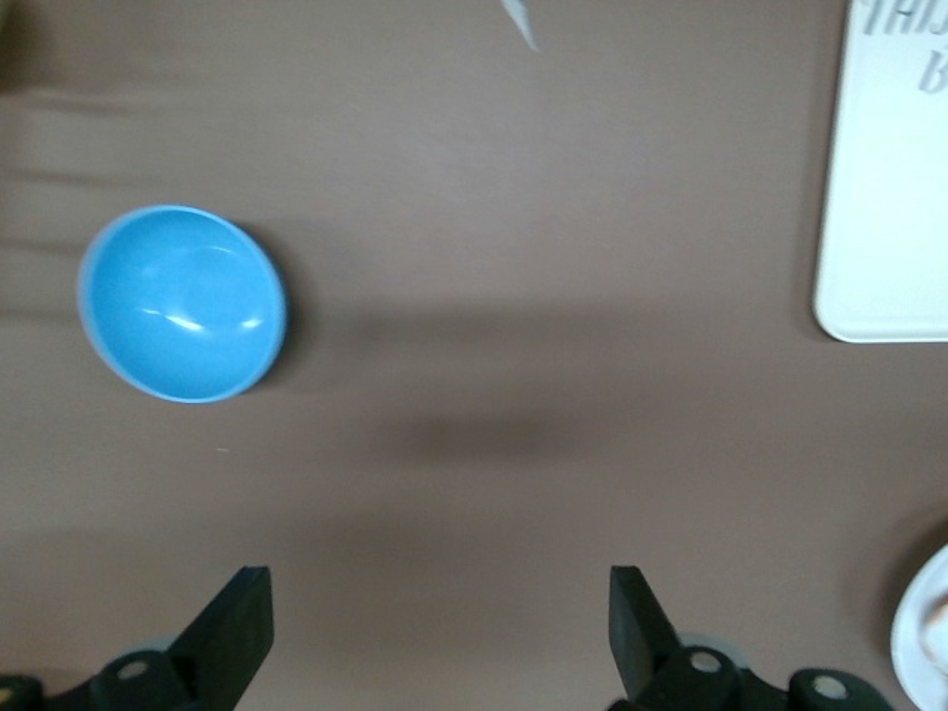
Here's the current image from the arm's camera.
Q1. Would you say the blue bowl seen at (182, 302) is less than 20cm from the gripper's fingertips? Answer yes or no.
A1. No

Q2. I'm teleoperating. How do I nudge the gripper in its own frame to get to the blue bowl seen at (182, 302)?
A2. Left 20.9cm, up 8.3cm, forward 26.6cm

